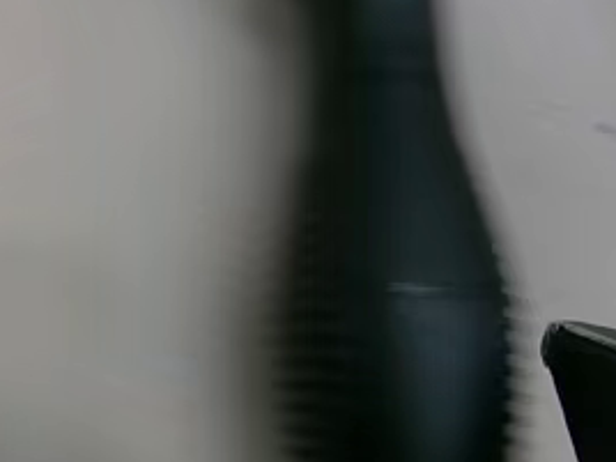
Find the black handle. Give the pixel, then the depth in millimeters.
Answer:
(394, 343), 96 millimeters

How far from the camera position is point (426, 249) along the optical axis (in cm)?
10.0

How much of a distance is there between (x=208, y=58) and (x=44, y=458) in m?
0.057

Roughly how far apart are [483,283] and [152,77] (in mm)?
52

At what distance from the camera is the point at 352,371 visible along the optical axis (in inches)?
3.81

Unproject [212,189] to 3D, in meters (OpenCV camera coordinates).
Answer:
(-0.013, -0.005, 0.118)

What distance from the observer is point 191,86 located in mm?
121

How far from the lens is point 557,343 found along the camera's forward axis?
10.3 cm

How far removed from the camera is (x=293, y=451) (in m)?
0.102

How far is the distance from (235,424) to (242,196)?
0.029 meters

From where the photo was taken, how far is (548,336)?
0.106 meters

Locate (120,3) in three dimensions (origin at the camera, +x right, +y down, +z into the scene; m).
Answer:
(-0.026, -0.031, 0.124)

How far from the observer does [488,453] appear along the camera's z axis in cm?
9.5

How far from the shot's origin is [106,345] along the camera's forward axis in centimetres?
11.2
